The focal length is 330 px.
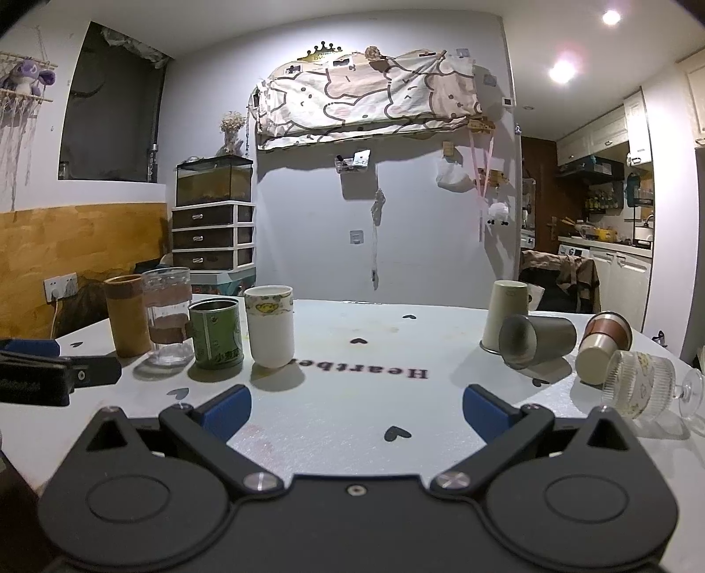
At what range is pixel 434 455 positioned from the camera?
0.811ft

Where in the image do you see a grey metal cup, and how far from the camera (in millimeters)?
(536, 340), 368 millimeters

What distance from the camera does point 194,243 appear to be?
1200mm

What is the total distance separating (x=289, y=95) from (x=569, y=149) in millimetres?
2683

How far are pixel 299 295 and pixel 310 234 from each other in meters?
0.266

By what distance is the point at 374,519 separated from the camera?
47mm

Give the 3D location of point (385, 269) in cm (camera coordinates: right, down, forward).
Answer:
(10.3, -15.0, 131.4)

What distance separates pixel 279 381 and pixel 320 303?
38.2 cm

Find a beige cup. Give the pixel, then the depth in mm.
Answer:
(506, 311), 443 mm

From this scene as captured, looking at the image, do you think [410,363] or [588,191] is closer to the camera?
[410,363]

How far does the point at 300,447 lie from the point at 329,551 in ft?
0.784

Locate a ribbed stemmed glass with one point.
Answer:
(639, 384)

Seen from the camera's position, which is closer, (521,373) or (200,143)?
(521,373)

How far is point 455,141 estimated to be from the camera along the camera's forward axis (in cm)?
112.3

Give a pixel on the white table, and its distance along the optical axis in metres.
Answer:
[353,423], 0.296 metres

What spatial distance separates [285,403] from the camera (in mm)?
330

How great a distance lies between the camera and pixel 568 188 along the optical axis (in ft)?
9.072

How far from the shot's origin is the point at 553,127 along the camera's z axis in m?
2.290

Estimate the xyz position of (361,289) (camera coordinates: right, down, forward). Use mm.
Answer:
(9, -70, 1350)

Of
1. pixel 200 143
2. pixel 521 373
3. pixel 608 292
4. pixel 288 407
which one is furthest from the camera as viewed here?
pixel 608 292

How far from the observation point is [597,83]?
49.91 inches

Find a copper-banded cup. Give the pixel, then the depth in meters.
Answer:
(602, 348), 0.317 meters
